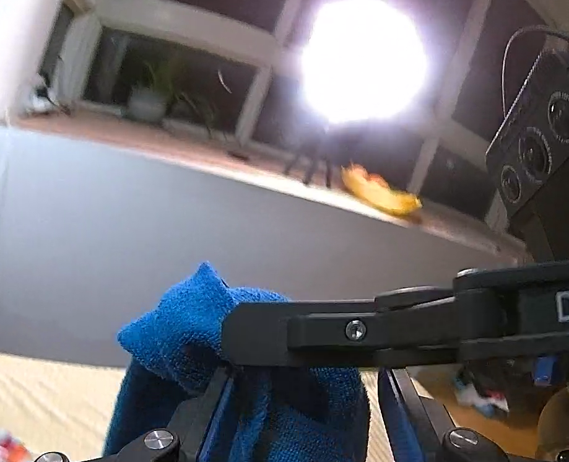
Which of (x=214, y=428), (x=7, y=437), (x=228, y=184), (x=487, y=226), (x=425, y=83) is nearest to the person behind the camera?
(x=214, y=428)

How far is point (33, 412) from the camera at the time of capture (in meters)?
0.288

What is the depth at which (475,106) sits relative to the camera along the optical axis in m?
1.734

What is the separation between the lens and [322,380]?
10.8cm

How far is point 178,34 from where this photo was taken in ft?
3.914

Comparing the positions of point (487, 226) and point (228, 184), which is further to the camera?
point (487, 226)

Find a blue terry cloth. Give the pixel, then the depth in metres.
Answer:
(282, 427), 0.103 metres

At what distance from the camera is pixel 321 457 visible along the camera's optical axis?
0.100 metres

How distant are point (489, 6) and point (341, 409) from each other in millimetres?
2161

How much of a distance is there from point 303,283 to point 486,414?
2.348 ft

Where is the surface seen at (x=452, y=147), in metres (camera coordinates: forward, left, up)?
(1.778, -0.840, 0.441)

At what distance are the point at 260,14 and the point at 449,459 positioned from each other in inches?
58.16

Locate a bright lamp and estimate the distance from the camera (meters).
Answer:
[362, 61], 0.815 meters

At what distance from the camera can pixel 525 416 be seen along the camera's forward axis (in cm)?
94.4

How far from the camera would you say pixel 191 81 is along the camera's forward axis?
1277 mm

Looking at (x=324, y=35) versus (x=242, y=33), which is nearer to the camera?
(x=324, y=35)

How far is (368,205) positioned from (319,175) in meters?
0.190

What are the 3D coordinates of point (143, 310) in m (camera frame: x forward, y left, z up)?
(0.733, 0.289, -0.157)

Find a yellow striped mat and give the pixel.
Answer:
[59, 402]

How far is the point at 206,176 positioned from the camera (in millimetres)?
689
